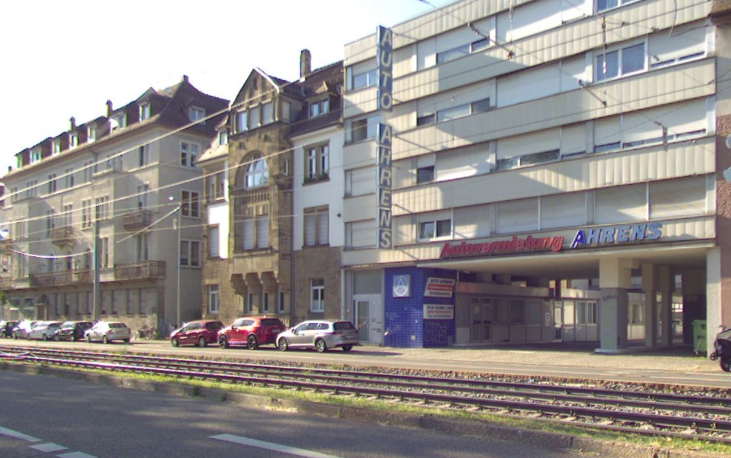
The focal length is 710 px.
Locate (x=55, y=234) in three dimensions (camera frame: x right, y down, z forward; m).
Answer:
(-27.82, 0.65, 66.08)

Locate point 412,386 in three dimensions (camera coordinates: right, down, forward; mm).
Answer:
(1053, 3454, 15678)

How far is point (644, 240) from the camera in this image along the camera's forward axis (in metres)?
26.1

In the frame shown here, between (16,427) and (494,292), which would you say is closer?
(16,427)

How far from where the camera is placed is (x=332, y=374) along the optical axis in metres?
19.9

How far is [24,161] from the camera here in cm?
7502

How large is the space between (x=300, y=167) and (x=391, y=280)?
9650 mm

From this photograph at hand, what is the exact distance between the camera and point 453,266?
1297 inches

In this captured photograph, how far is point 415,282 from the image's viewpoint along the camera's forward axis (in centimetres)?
3467

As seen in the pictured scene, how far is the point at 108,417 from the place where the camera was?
9.82 m

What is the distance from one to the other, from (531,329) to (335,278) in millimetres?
11927

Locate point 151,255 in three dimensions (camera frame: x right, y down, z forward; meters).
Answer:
(-15.76, 2.02, 53.54)

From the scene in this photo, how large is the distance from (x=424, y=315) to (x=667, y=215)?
41.4 feet

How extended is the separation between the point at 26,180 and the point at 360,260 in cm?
4837

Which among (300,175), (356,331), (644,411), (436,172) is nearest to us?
(644,411)

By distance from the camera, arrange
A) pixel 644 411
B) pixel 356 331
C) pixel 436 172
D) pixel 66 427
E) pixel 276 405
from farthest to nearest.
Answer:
pixel 356 331 → pixel 436 172 → pixel 644 411 → pixel 276 405 → pixel 66 427

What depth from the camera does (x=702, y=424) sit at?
9.48m

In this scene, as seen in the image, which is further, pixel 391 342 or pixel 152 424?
pixel 391 342

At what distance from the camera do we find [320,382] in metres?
17.8

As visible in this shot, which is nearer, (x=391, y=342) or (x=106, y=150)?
(x=391, y=342)

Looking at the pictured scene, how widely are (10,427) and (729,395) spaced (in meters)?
12.2

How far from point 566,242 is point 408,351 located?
10090 mm

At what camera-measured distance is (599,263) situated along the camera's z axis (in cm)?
3060
